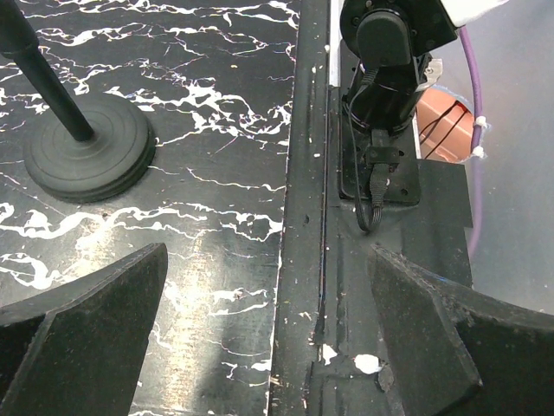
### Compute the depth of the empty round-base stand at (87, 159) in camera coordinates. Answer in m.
The empty round-base stand at (87, 159) sits 0.280 m from the camera.

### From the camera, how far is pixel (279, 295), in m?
Relative to the camera, pixel (279, 295) sits at a depth of 0.260 m.

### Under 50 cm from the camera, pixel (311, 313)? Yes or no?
Yes.

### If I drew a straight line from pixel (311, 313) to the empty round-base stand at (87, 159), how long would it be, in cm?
Between pixel (311, 313) and the empty round-base stand at (87, 159), the distance is 22.0 cm.

